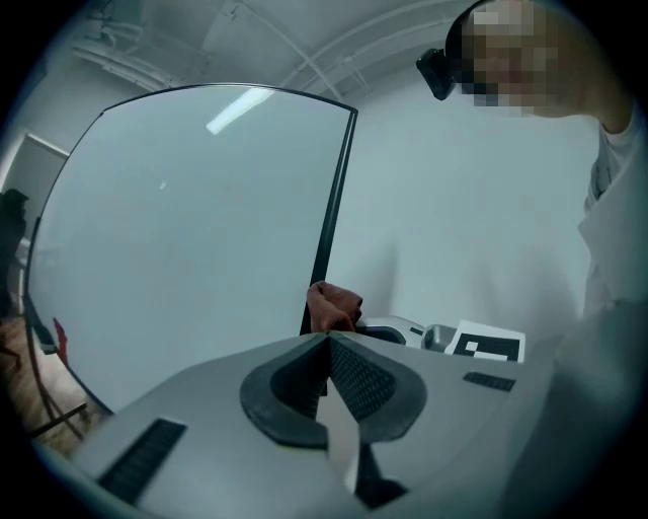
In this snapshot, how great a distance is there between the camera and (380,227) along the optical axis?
23.82 inches

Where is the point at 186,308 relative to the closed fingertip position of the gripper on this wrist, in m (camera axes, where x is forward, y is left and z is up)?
(0.075, 0.228, -0.027)

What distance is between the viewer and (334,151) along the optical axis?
0.269 m

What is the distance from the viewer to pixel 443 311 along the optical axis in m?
0.376

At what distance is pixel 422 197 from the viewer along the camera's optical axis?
520mm

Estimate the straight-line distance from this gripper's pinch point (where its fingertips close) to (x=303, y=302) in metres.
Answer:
0.114

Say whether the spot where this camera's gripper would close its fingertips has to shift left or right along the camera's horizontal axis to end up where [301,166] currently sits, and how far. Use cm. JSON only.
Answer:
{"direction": "left", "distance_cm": 5.3}

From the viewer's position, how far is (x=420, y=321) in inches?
16.15

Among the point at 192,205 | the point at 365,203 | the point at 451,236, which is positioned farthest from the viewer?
the point at 365,203

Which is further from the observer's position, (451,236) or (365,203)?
(365,203)

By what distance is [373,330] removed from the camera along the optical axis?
6.96 inches

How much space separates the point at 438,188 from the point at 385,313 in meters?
0.522

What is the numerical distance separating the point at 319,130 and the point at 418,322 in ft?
1.923

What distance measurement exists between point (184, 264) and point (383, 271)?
0.563m

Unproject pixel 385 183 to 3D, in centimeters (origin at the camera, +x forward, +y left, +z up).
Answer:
(65.0, -27.9, 34.9)

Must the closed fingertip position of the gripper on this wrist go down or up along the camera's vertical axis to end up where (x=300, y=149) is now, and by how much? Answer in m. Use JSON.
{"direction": "up", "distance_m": 0.265}

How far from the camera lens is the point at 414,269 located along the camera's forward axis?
0.473 m

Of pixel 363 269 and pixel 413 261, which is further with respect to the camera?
pixel 363 269

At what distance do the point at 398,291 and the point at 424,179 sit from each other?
1.547 ft

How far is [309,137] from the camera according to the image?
0.268m

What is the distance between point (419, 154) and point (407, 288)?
24.49 inches

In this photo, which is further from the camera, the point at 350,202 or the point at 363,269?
the point at 350,202

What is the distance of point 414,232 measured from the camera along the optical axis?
508 mm

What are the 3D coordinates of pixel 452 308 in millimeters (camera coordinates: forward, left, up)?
(363, -373, -150)

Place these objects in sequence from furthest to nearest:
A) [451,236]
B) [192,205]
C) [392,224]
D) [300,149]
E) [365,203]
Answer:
1. [365,203]
2. [392,224]
3. [451,236]
4. [300,149]
5. [192,205]

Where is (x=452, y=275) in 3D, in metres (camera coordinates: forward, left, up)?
(0.392, -0.390, -0.053)

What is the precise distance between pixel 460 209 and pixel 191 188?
0.743 m
